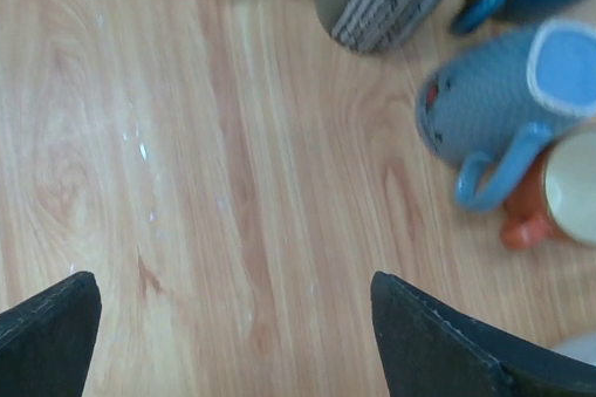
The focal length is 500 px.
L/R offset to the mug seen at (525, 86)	13.6 centimetres to the right.
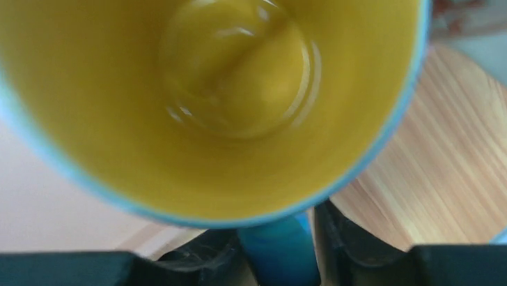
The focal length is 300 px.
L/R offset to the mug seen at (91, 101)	4.2 centimetres to the left.
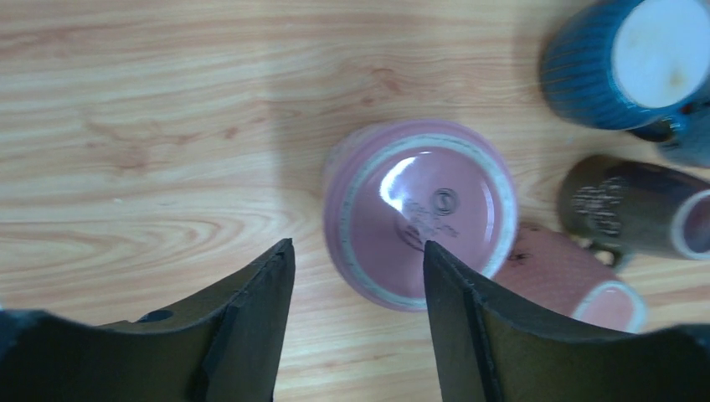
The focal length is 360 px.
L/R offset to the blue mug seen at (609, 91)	14.5 centimetres to the right.
